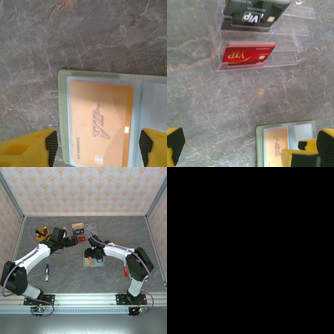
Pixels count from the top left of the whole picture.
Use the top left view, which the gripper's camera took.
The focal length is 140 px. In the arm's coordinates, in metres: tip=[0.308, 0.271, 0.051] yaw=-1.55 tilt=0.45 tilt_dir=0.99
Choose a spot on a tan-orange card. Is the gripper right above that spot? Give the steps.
Tan-orange card: at (99, 122)
Where the gripper would land: (109, 118)
Offset right in the picture: about -0.008 m
Offset up in the picture: about -0.006 m
Picture right, in the arm's axes = (cos(yaw), sin(yaw)) = (cos(-1.55), sin(-1.55)) = (0.021, -1.000)
Picture up, in the arm's axes = (-sin(yaw), cos(yaw)) = (1.000, 0.021)
Move = offset right * picture right + offset up * picture up = -0.008 * (0.021, -1.000) + (-0.006) * (1.000, 0.021) = (-0.006, 0.008) m
Goal = tip + move = (0.308, 0.271) + (-0.006, 0.008) = (0.302, 0.279) m
Length of the move = sqrt((-0.006)^2 + 0.008^2) = 0.010 m
Lined up (within 0.02 m)? 0.010 < 0.02, so yes
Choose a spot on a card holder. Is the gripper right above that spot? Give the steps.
Card holder: at (63, 104)
Where the gripper would land: (109, 118)
Offset right in the picture: about -0.047 m
Offset up in the picture: about 0.005 m
Picture right, in the arm's axes = (cos(yaw), sin(yaw)) = (cos(-1.55), sin(-1.55)) = (0.021, -1.000)
Picture up, in the arm's axes = (-sin(yaw), cos(yaw)) = (1.000, 0.021)
Move = offset right * picture right + offset up * picture up = -0.047 * (0.021, -1.000) + 0.005 * (1.000, 0.021) = (0.004, 0.047) m
Goal = tip + move = (0.308, 0.271) + (0.004, 0.047) = (0.312, 0.318) m
Length of the move = sqrt(0.004^2 + 0.047^2) = 0.047 m
Lined up (within 0.02 m)? 0.047 >= 0.02, so no
